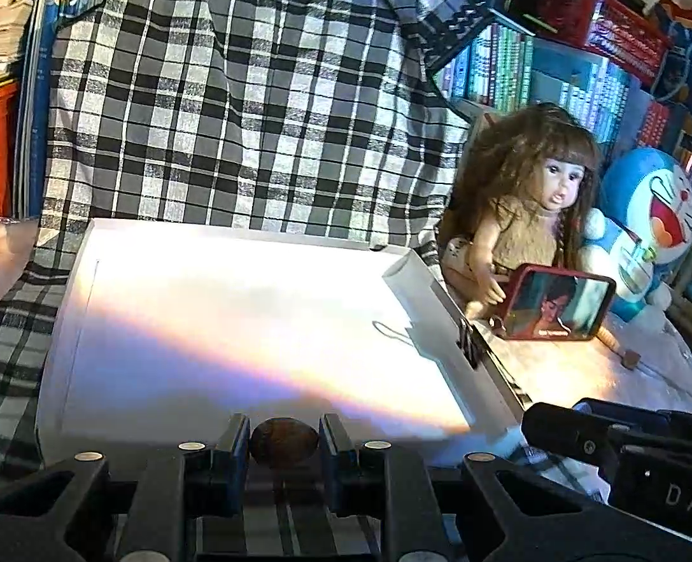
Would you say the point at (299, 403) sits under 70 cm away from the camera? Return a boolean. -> true
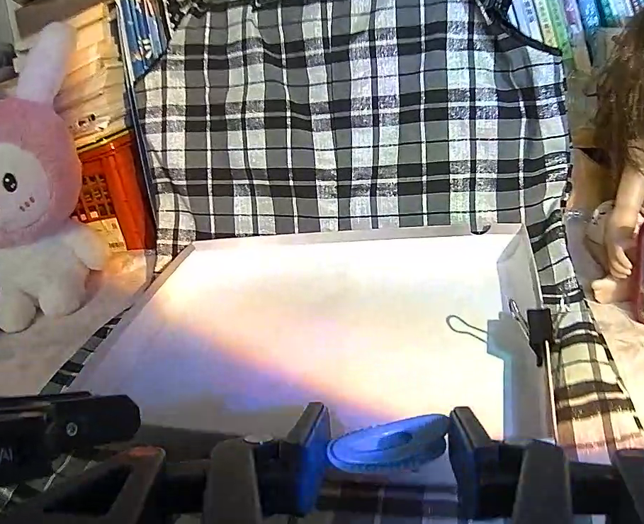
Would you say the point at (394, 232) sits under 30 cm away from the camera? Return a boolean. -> false
